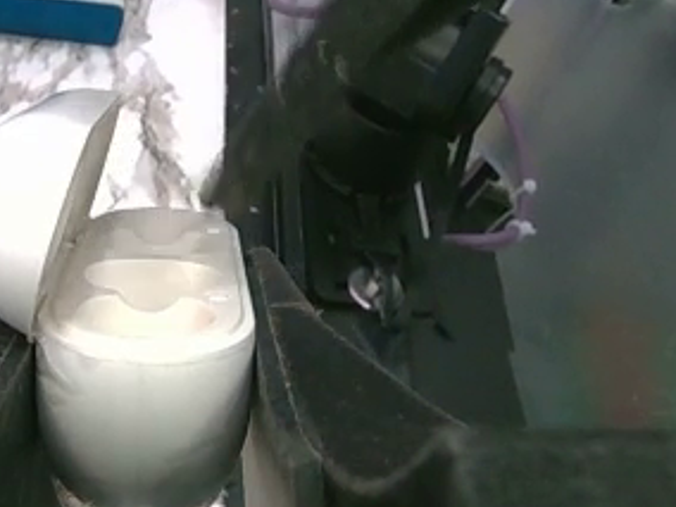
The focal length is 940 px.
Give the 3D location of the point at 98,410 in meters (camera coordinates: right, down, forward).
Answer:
(-0.022, 0.014, 0.084)

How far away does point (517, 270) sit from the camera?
563mm

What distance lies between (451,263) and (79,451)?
48.2 centimetres

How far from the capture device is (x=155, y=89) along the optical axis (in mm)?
555

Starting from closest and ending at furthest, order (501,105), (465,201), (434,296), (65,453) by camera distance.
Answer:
(65,453) → (434,296) → (465,201) → (501,105)

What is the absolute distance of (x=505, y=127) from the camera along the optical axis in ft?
2.106

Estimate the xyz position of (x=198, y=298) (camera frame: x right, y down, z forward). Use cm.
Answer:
(-1.6, 0.5, 10.9)

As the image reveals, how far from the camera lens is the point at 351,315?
0.498 meters

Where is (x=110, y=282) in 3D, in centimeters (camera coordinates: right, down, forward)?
(-2.7, 0.3, 10.9)

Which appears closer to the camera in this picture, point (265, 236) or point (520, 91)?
point (265, 236)

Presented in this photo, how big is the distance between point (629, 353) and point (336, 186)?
186 millimetres

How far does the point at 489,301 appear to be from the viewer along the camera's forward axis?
1.770 ft

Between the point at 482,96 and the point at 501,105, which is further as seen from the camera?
the point at 501,105

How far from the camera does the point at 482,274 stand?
1.806ft

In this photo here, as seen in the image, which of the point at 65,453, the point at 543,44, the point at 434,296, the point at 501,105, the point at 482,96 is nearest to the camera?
the point at 65,453

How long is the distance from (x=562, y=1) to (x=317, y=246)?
381 mm

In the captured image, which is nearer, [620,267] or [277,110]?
[277,110]

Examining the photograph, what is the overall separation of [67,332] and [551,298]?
0.484 metres

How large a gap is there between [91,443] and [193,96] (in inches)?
19.81

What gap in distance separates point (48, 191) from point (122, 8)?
18.77 inches

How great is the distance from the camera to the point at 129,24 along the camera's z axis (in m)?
0.581

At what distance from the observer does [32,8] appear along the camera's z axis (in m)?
0.528

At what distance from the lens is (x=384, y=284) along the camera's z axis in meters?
0.513
